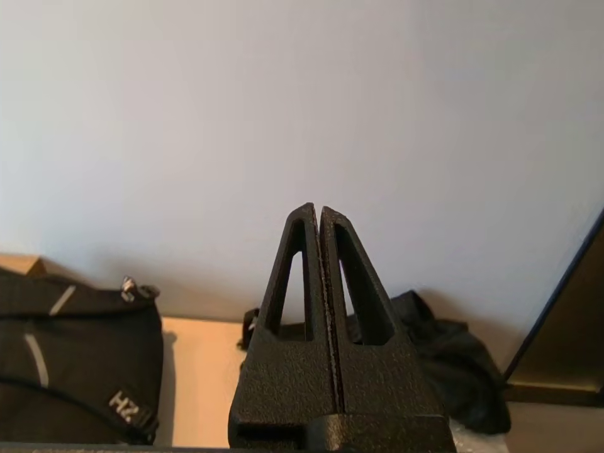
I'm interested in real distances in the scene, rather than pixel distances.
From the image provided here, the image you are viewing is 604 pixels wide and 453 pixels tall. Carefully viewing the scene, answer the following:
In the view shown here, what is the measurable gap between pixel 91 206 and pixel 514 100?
692 mm

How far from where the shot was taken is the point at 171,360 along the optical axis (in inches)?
30.50

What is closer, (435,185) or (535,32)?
(535,32)

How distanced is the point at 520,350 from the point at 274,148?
70.3 cm

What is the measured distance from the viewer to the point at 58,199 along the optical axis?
2.275 ft

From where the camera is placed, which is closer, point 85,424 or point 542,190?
point 85,424

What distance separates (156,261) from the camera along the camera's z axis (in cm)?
77.3

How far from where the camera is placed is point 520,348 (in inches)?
35.48

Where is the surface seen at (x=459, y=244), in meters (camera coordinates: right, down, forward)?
(0.279, 0.032, 0.738)

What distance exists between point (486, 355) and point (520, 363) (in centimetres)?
27.8

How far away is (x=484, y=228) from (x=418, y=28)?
0.355 m

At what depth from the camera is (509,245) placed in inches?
29.06

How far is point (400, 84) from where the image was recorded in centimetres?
57.4

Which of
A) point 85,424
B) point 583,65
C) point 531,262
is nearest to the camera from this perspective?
point 85,424

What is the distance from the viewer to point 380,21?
1.735 ft

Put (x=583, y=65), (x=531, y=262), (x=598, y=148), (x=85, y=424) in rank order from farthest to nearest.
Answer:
1. (x=531, y=262)
2. (x=598, y=148)
3. (x=583, y=65)
4. (x=85, y=424)

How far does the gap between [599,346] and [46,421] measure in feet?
3.497

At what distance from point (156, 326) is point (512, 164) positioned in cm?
64.5

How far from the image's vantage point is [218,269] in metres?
0.784

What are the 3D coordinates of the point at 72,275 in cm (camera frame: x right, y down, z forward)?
(-46.4, 10.0, 80.1)

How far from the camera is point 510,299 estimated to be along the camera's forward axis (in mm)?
817

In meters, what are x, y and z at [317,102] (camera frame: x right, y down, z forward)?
(0.021, -0.178, 0.590)
